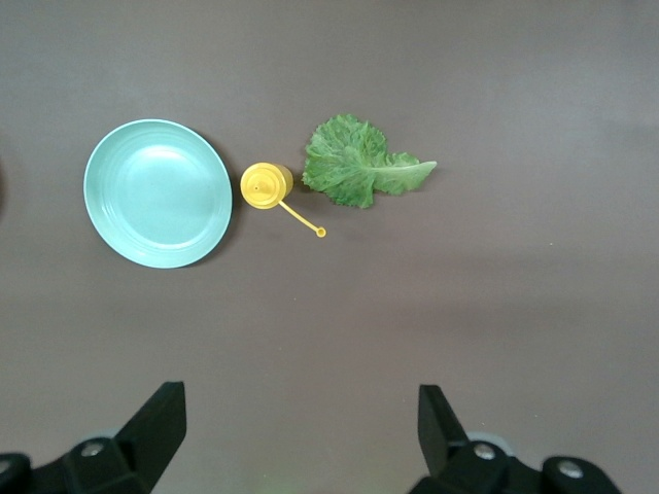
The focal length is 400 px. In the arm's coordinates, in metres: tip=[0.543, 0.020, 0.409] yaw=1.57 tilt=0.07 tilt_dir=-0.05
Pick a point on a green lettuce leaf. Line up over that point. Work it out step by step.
Green lettuce leaf: pixel (348, 165)
Spot straight below the gripper: (322, 237)
Gap right in the picture ≈ 0.037 m
Gap up in the picture ≈ 0.100 m
Picture right, in the arm's axes = (cos(yaw), sin(yaw)) = (cos(1.57), sin(1.57)) = (0.001, 1.000)
Picture up, in the arm's axes = (-sin(yaw), cos(yaw)) = (-1.000, 0.001)
Move = gap right * picture right + gap up * picture up = 0.037 * (0.001, 1.000) + 0.100 * (-1.000, 0.001) = (-0.100, 0.037) m
Goal = tip + move = (0.543, 0.020) + (-0.100, 0.037) = (0.443, 0.057) m
Distance to move = sqrt((-0.100)^2 + 0.037^2) = 0.107 m
Lined up to begin with (within 0.02 m)? 0.107 >= 0.02, so no
